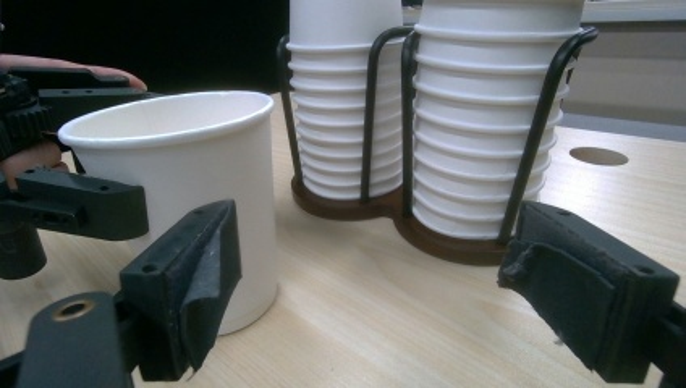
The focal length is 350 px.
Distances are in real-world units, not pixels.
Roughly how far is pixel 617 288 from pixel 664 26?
1.614 m

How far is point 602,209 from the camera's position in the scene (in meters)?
0.259

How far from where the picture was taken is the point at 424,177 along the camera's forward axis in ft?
0.724

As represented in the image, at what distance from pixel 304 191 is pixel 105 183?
0.164 meters

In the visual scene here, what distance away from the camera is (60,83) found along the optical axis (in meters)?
0.209

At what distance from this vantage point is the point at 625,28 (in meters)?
1.224

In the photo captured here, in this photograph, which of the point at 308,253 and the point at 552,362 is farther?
the point at 308,253

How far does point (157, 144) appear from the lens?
12.0 centimetres

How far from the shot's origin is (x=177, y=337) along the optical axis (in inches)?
2.58

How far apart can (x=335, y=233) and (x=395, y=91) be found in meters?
0.108

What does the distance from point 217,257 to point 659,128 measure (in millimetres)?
1732

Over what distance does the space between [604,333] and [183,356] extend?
83 millimetres

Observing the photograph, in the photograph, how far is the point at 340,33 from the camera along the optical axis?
0.217m

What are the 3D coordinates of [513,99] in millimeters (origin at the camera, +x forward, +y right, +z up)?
(172, 84, 47)

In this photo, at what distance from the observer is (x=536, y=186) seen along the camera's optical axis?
0.209 meters

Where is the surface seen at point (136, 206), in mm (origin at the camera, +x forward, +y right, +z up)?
(140, -82, -5)

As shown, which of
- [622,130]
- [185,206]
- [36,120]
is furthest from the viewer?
[622,130]

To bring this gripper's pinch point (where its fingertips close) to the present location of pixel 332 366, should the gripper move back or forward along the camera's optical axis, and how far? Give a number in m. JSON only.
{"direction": "forward", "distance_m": 0.048}

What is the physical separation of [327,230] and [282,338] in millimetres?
96

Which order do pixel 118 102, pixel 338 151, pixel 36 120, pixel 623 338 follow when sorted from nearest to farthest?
pixel 623 338, pixel 36 120, pixel 118 102, pixel 338 151

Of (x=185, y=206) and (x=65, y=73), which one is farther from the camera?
(x=65, y=73)

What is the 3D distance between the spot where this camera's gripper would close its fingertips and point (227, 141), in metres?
0.063

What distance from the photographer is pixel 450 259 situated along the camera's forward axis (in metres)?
0.218

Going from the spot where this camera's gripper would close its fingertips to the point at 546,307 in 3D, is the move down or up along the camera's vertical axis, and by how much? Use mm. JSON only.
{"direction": "down", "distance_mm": 21}

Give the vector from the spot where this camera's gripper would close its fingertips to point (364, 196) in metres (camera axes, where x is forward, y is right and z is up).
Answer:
(0.149, 0.008, 0.005)

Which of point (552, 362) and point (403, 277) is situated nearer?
point (552, 362)

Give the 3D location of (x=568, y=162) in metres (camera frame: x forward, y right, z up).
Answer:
(0.331, 0.214, 0.030)
